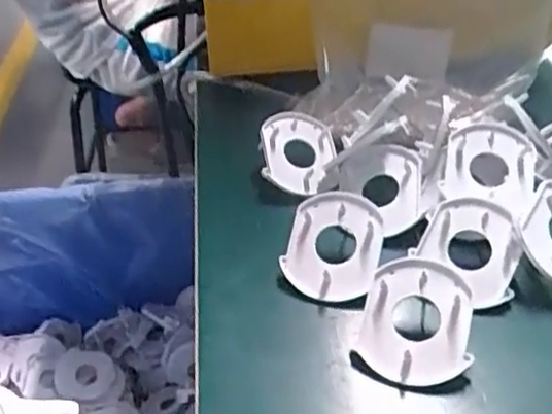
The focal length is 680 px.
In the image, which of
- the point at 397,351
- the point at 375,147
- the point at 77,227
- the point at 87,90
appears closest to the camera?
the point at 397,351

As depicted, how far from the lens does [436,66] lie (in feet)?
2.025

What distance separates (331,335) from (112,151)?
155.5cm

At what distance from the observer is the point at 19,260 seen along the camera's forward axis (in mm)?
792

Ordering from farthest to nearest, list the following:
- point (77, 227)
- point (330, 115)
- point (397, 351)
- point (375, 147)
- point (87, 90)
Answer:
point (87, 90), point (77, 227), point (330, 115), point (375, 147), point (397, 351)

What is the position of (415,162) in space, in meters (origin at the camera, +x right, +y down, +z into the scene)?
(0.098, -0.031, 0.477)

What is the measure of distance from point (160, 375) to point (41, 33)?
763 mm

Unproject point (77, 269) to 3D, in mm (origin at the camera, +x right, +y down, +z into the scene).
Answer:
(-237, 75, 805)

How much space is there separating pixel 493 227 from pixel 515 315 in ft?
0.186

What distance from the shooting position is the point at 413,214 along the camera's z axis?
0.456m

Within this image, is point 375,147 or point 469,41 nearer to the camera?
point 375,147

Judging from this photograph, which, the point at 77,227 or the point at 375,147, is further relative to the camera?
the point at 77,227

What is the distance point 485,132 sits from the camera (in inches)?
18.78

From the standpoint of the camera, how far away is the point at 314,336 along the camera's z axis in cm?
39.6

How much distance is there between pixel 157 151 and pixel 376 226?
4.936 feet

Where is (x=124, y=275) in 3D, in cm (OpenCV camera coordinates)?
(-18.5, 8.3, 82.0)

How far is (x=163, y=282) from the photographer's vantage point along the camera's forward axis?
82.8 centimetres

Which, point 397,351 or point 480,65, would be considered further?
point 480,65

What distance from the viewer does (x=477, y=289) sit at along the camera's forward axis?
412 millimetres

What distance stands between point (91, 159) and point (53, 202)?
3.021ft

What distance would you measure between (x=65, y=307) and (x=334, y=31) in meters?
0.461

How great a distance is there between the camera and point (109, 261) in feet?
2.656

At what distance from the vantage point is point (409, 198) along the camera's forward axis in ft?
1.530
